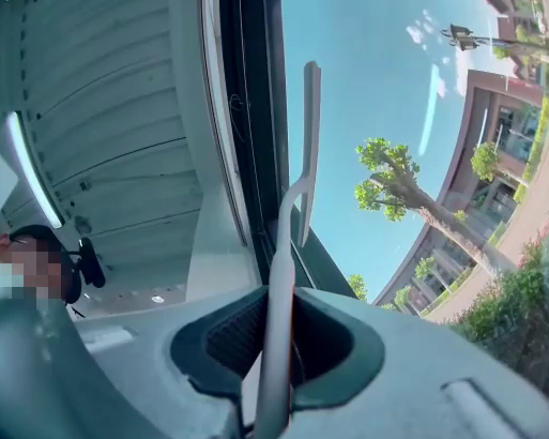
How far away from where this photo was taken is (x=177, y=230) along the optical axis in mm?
1600

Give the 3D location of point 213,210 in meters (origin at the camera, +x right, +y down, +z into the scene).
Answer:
(-0.303, -0.043, 0.781)

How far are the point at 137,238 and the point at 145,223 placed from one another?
0.255 meters

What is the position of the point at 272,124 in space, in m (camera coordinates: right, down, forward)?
(-0.008, -0.251, 0.389)

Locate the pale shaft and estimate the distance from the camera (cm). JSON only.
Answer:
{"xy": [278, 286], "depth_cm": 10.0}

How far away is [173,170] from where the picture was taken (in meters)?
1.256

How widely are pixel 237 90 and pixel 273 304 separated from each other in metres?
0.389

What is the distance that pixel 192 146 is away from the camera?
41.26 inches

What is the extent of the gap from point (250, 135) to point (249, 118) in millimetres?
38

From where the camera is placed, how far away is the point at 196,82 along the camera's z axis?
75.4cm

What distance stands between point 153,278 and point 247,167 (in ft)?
7.409

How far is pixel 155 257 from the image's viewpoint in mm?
1716

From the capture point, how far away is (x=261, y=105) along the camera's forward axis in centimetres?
33.2

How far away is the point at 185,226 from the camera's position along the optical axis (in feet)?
5.254

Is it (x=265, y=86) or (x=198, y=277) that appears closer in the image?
(x=265, y=86)

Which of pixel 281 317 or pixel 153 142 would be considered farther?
pixel 153 142

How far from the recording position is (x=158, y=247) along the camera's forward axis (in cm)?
165.8
